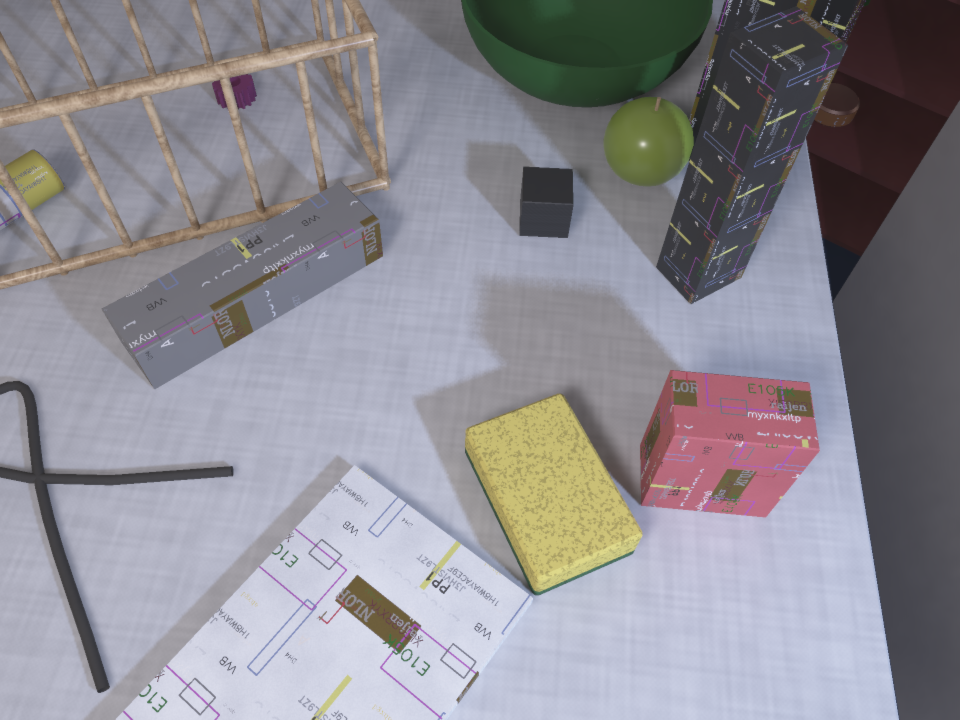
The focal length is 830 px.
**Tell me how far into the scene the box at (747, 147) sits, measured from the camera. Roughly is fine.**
That's 18 inches.

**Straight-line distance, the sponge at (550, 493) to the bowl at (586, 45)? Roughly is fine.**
Roughly 17 inches in a straight line.

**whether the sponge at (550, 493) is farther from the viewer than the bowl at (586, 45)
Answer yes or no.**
No.

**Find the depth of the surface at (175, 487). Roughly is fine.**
About 19 inches.

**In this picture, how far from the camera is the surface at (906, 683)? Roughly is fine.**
I'd estimate 43 inches.

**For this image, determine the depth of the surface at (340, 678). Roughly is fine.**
16 inches, roughly.

